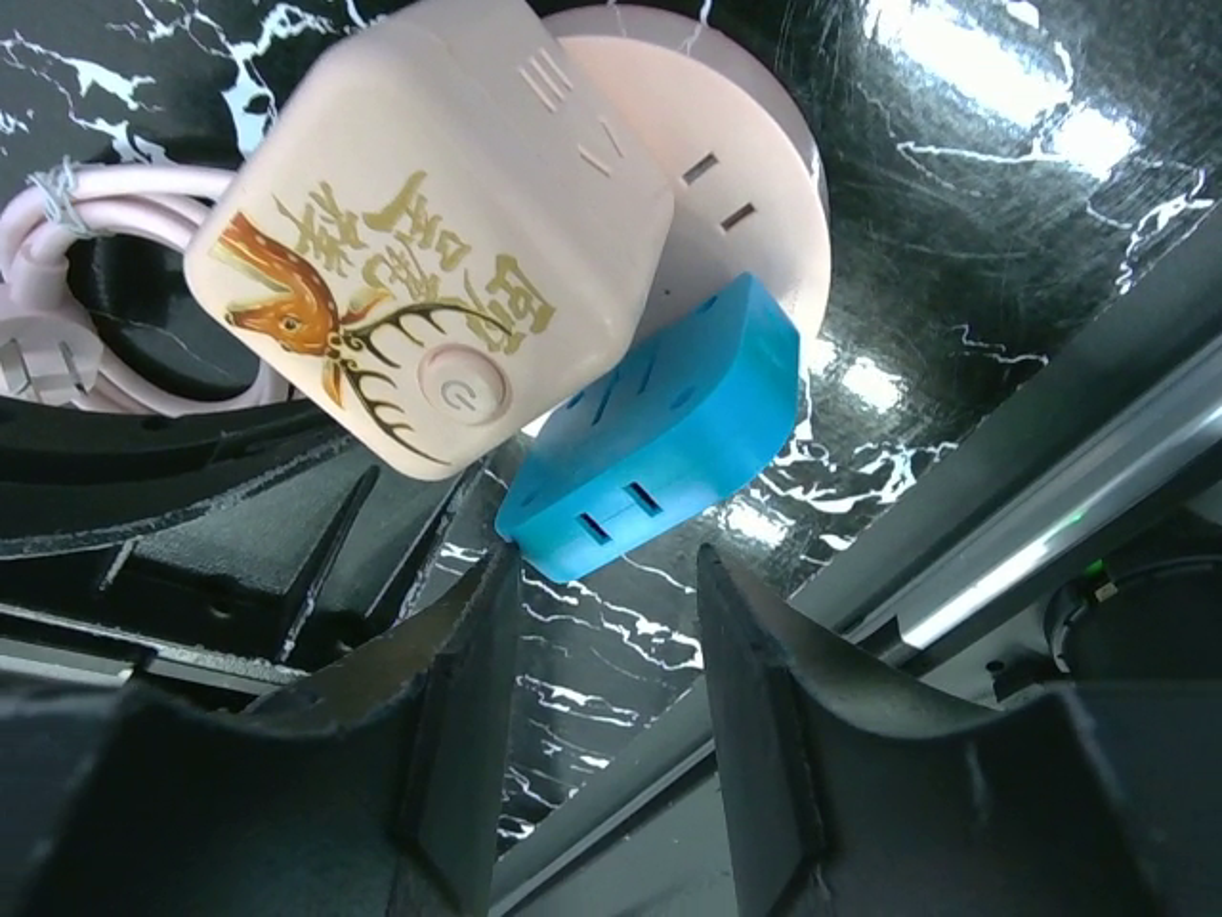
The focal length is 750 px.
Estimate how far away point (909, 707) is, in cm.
7.2
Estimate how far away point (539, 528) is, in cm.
14.0
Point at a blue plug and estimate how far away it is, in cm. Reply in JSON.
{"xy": [694, 415], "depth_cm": 12.0}
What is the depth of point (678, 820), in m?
0.392
